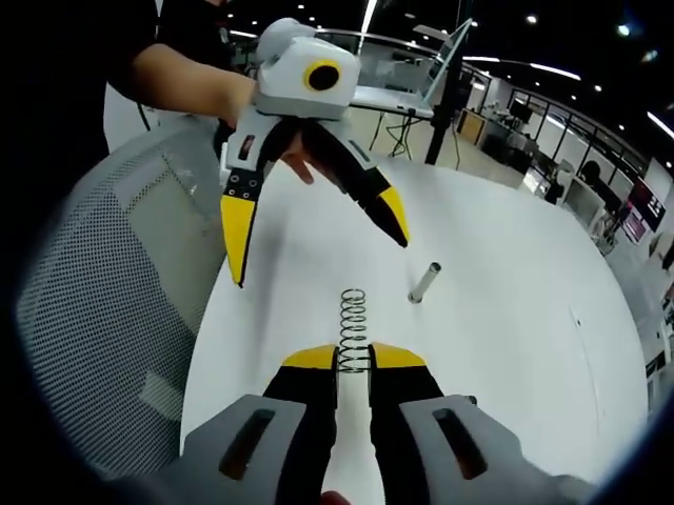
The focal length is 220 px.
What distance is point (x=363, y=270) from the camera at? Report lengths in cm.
26.1 centimeters
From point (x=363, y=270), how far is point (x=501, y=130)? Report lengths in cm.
512.8 centimeters
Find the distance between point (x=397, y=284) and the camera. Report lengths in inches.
10.0 inches
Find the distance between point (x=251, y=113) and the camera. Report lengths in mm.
135 millimeters
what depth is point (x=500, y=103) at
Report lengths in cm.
365.2 centimeters
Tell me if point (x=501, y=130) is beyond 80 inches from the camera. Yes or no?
yes
